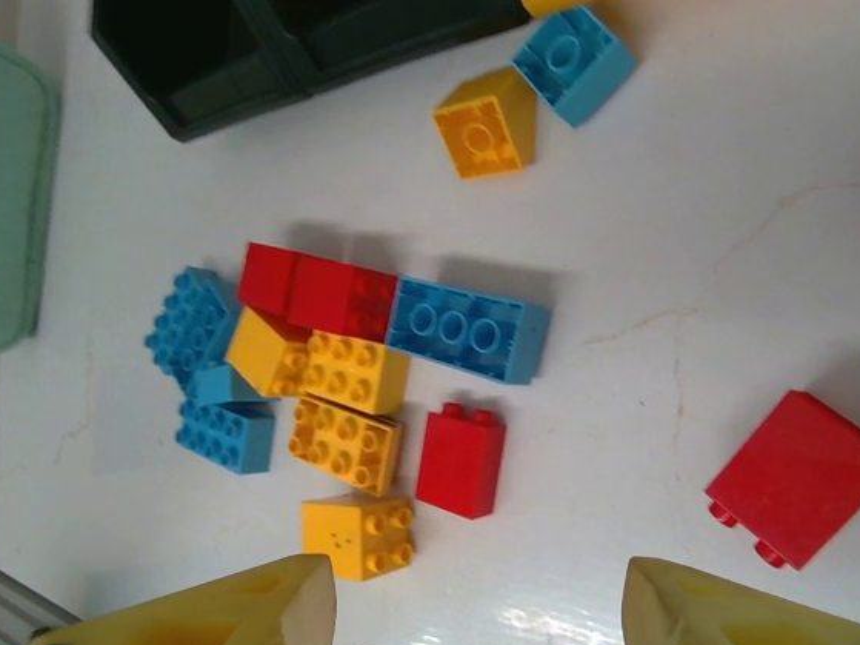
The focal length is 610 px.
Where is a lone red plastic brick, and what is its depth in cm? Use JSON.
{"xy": [802, 474], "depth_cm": 16.1}
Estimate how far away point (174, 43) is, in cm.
34.5
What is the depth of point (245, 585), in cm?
7.9
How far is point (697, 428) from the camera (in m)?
0.207
